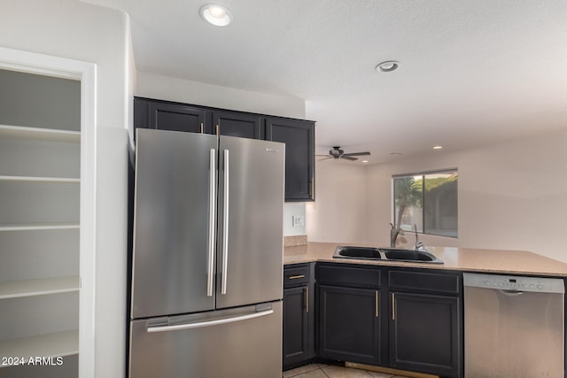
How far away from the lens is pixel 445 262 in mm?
2422

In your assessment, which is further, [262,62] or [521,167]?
[521,167]

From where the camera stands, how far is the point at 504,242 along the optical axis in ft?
14.7

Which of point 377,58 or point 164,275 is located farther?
point 377,58

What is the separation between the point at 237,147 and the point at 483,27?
161cm

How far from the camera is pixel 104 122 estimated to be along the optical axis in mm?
1521

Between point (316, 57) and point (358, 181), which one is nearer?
point (316, 57)

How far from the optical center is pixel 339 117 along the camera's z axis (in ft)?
11.4

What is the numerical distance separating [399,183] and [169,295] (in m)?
6.57

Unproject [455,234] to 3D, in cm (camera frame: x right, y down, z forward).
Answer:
(334, 87, 545)

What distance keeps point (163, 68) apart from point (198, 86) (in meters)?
0.35

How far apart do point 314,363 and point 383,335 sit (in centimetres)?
69

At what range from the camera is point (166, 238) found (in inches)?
62.8

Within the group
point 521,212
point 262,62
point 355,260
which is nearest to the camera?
point 262,62

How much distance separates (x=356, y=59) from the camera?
2043mm

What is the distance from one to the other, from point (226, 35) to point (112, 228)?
133cm

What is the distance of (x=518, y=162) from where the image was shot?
14.3 feet

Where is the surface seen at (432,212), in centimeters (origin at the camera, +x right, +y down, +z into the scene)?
(329, 53, 620)

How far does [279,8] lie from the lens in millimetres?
1499

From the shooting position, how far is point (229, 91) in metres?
2.64

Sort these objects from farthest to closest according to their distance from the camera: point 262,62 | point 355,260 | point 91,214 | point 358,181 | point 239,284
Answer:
point 358,181, point 355,260, point 262,62, point 239,284, point 91,214

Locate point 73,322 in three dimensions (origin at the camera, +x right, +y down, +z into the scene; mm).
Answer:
(-1358, 867, 1822)

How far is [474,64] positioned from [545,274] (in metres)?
1.64
